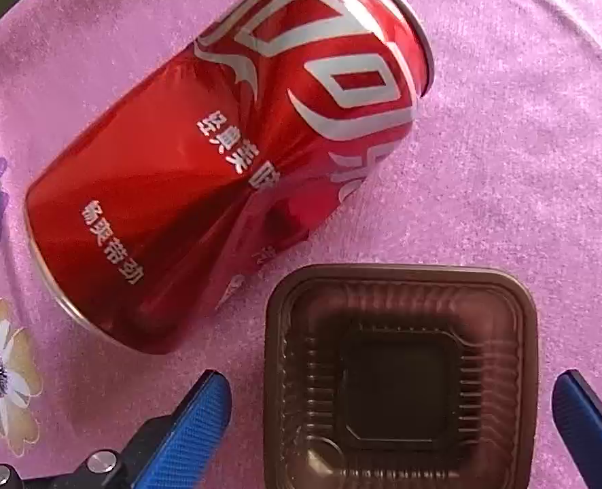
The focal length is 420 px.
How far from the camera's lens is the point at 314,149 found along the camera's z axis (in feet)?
0.284

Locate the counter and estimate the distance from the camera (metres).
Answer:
(598,103), 0.126 metres

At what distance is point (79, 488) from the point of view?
0.065 meters

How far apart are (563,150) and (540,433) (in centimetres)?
10.0

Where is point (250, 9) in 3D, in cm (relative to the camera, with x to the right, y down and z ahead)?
(-1.6, -6.1, 9.8)

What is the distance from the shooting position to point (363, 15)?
8.6 centimetres

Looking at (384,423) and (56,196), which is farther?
(384,423)

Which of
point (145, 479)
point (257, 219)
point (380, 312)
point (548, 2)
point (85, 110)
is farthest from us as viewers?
point (85, 110)

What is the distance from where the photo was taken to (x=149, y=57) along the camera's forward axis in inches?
6.63

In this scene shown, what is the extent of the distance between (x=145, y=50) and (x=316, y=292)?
0.141m

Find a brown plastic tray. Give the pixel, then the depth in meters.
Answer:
[400, 395], 0.119 meters

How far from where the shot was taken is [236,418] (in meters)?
0.128

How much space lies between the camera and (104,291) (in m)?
0.083

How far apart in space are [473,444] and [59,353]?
6.18 inches

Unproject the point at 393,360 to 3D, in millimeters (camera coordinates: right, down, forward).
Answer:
(27, 35, 122)

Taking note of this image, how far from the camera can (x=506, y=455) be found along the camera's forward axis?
0.091m

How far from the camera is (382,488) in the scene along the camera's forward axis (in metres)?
0.103

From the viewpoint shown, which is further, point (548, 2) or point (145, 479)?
point (548, 2)

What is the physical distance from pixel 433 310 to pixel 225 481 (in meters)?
0.090

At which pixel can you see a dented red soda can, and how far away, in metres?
(231, 157), 0.084 metres
